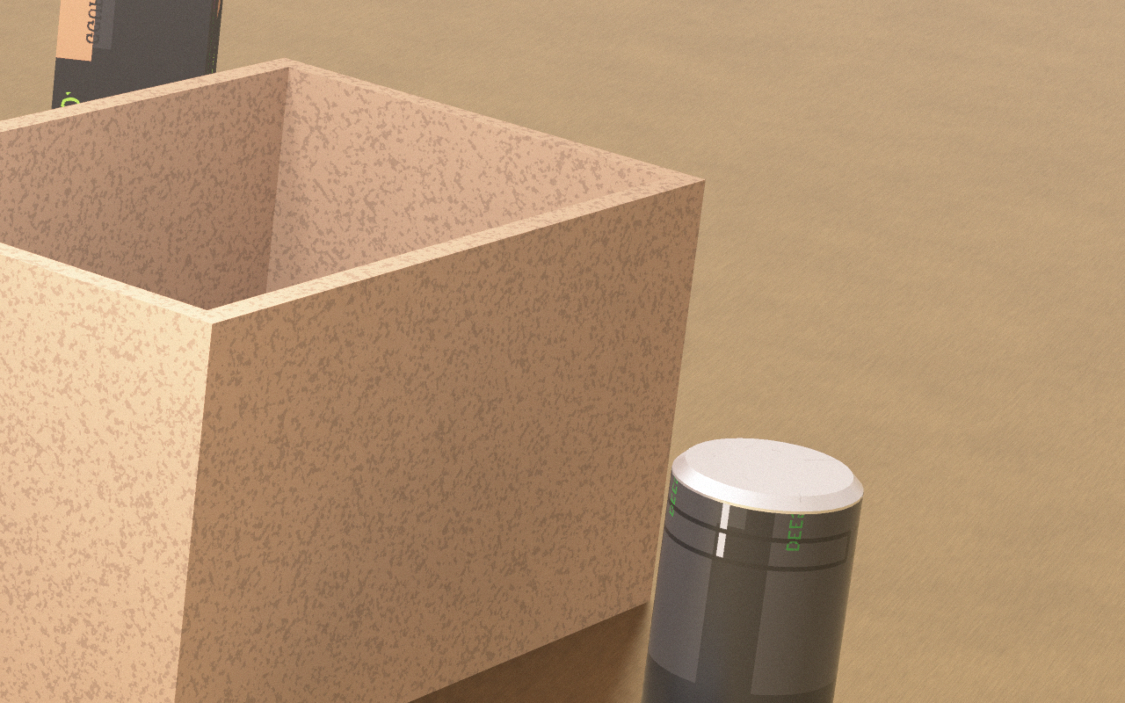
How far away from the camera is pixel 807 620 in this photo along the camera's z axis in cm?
159.6

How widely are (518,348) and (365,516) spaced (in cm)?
9.6

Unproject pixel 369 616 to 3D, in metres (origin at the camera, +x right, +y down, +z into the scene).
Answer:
(-0.068, 0.093, 1.656)

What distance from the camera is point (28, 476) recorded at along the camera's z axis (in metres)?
1.59

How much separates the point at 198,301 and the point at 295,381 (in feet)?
0.92

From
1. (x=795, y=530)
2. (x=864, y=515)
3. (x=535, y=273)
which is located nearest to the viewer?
(x=795, y=530)

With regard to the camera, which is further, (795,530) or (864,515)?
(864,515)

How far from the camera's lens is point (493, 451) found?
1.70 meters

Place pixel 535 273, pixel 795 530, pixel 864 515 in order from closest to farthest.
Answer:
pixel 795 530, pixel 535 273, pixel 864 515

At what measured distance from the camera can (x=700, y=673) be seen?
5.253 ft

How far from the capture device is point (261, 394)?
1.56m

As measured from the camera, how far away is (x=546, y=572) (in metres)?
1.75

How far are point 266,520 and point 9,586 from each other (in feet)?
0.30

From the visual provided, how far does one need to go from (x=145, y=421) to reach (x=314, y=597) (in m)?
0.11

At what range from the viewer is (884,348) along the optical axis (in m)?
2.18

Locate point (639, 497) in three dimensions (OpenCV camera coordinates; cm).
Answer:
(2.9, 5.6, 179.4)

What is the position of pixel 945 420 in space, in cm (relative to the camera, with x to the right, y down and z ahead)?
(16.9, 3.1, 208.5)

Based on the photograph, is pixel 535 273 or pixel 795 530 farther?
pixel 535 273

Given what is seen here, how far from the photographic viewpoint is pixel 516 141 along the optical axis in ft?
5.92

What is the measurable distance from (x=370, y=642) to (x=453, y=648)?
56 millimetres

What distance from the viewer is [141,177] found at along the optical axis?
5.901ft

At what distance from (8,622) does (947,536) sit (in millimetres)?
480
